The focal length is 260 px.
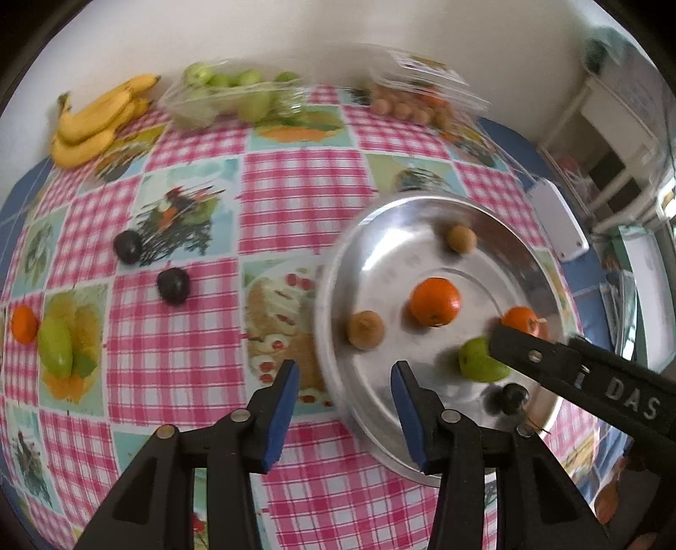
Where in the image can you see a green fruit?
(55, 353)

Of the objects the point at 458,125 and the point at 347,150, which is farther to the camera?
the point at 458,125

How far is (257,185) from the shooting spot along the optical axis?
8.50 inches

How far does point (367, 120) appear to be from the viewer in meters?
0.29

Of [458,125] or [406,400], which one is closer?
[406,400]

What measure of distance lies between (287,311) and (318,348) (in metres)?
0.05

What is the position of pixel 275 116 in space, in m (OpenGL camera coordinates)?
(-0.081, 0.216, -0.249)

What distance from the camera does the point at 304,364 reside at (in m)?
0.17

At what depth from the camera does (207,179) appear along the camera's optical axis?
211 mm

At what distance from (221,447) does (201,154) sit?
11.05 inches

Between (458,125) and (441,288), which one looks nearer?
(441,288)

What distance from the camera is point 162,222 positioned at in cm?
18.9

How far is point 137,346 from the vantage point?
0.15 metres

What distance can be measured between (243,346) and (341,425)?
0.280ft

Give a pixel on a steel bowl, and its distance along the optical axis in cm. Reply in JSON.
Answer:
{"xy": [338, 296], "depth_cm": 16.8}

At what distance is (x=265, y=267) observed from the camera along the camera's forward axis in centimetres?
19.0

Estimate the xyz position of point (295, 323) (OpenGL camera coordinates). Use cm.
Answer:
(-3.3, -1.8, -17.9)

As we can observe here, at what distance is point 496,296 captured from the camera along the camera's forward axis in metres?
0.22

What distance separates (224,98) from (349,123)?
0.516 ft
